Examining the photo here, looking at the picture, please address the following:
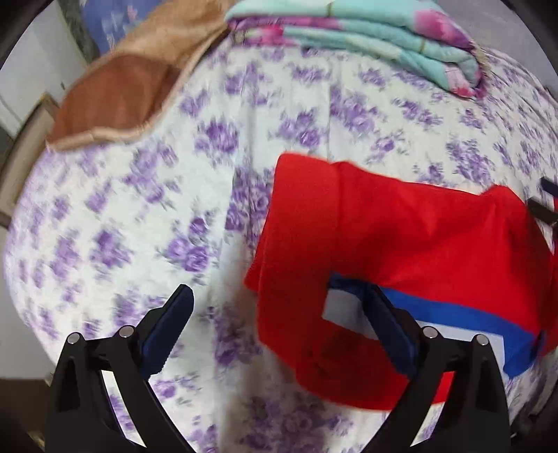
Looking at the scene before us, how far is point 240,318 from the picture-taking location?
0.130 m

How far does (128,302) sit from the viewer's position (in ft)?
0.480

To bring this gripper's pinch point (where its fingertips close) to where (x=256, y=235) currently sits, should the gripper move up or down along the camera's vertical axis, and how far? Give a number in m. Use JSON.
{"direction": "up", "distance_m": 0.031}

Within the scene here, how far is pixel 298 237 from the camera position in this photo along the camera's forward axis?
0.109 metres

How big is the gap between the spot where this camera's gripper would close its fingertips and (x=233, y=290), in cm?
2.9

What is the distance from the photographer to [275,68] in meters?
0.214

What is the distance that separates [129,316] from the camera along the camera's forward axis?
0.142m

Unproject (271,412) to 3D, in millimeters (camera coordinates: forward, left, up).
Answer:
(109, 4, -125)

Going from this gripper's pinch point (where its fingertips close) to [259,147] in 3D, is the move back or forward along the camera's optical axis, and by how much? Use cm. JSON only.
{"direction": "forward", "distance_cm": 4.6}

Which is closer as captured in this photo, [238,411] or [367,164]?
[238,411]

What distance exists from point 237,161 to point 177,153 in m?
0.067

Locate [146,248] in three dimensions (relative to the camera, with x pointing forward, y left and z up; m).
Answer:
(0.160, 0.112, -0.016)

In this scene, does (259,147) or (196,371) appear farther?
(259,147)

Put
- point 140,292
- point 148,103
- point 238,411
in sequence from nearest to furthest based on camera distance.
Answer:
point 238,411
point 140,292
point 148,103

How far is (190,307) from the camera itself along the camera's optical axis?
0.343ft

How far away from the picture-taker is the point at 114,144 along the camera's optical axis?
21.4 cm

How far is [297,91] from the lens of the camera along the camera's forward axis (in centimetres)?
19.6

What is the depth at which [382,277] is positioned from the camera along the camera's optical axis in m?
0.115

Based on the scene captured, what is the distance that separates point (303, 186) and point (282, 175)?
1.3cm

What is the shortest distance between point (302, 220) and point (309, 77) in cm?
20.1

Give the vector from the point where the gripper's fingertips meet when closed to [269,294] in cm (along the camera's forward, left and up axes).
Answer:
(-2.0, 0.4, 0.0)

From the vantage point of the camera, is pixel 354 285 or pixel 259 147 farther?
pixel 259 147

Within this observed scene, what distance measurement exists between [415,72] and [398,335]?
0.351m

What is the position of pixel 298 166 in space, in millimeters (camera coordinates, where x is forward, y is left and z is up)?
(117, -12, 36)

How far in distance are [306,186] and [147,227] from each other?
0.468ft

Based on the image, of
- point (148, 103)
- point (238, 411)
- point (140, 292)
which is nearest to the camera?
point (238, 411)

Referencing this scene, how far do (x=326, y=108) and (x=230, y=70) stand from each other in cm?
14.3
